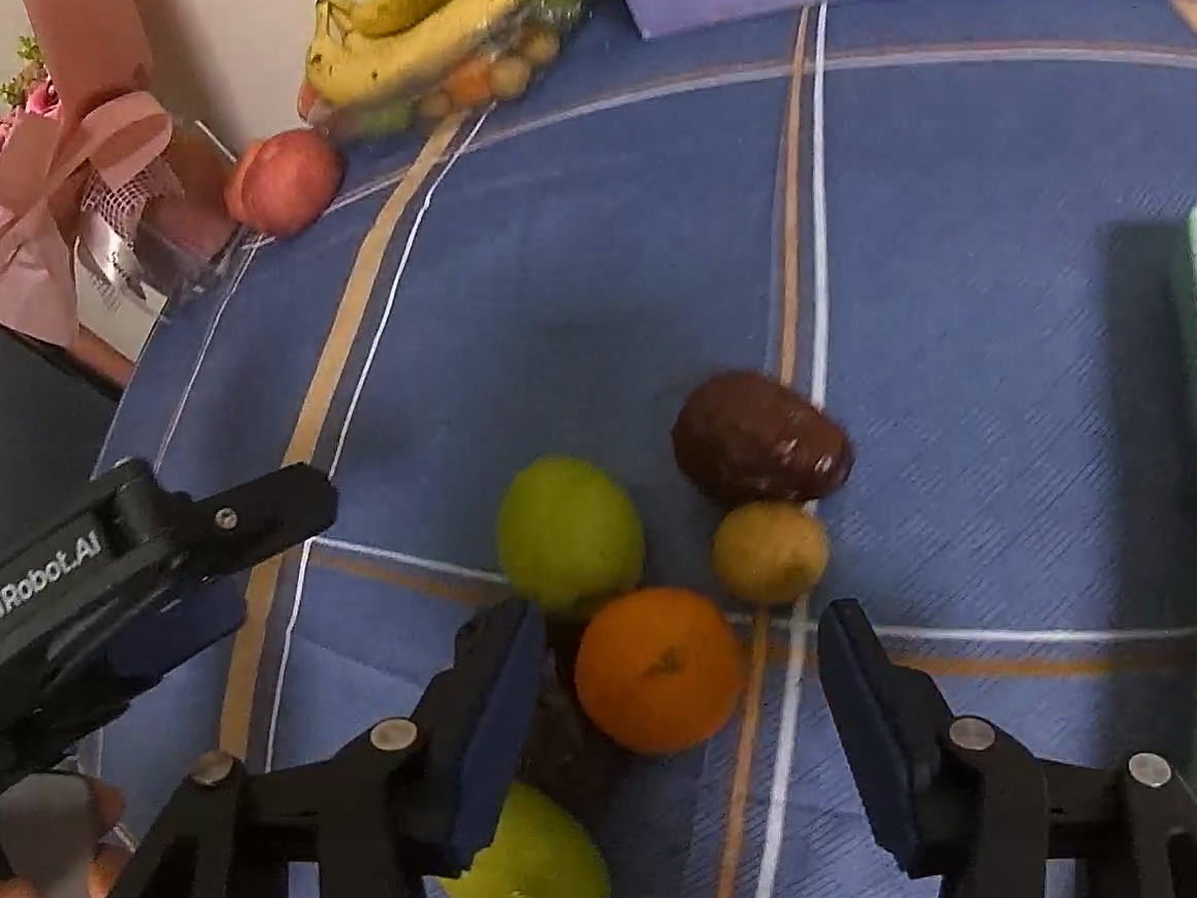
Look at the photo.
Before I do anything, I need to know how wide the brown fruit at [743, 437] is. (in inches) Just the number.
1.6
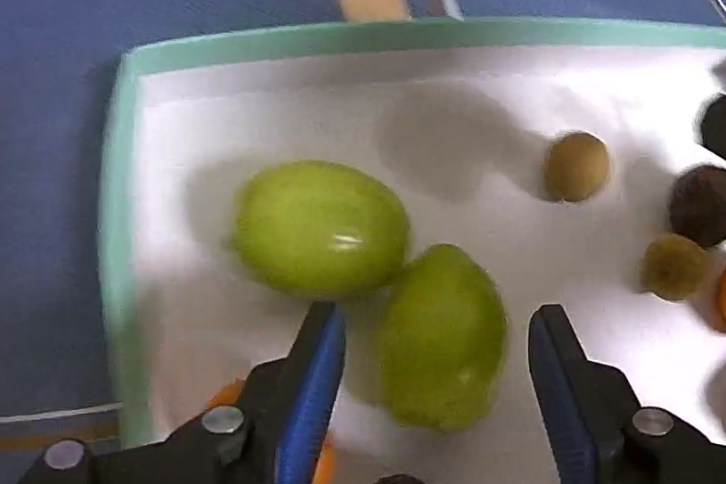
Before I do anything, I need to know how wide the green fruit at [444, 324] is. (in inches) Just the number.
1.3
